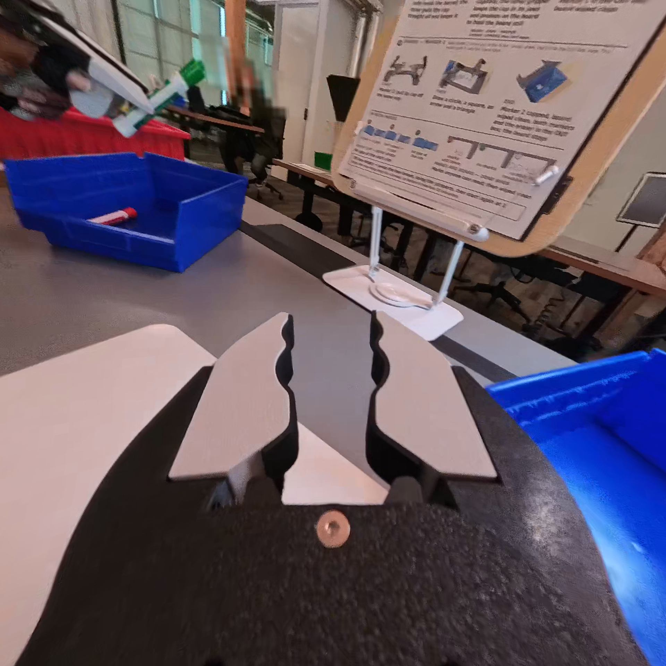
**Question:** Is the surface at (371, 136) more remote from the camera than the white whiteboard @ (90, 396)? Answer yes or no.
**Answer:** yes

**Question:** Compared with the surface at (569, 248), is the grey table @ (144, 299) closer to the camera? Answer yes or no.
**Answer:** yes

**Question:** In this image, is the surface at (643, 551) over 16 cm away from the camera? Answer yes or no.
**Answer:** yes

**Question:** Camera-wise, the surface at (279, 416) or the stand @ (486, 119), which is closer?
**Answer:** the surface at (279, 416)

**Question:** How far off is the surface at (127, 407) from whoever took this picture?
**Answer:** I'd say 8.9 in.

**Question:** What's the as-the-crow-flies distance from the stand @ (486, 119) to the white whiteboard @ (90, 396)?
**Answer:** It's about 19.5 in.

